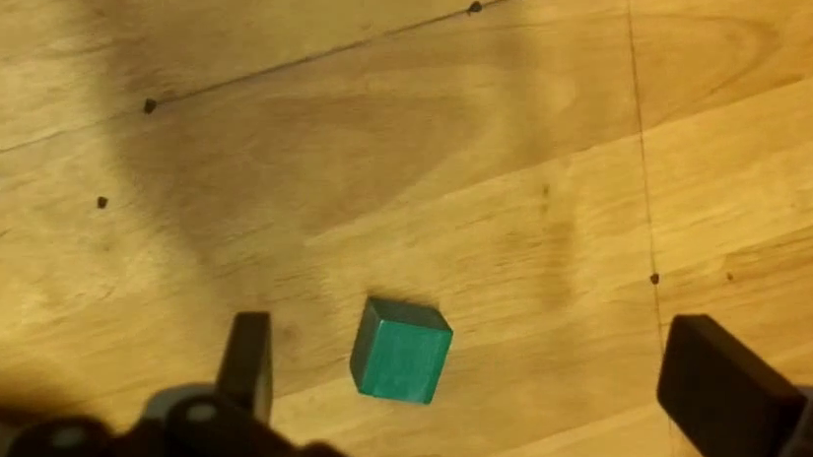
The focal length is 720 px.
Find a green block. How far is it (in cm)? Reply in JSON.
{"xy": [405, 356], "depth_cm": 33.2}
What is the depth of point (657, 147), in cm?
34.9
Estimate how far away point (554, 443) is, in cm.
40.0
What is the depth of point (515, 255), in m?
0.358
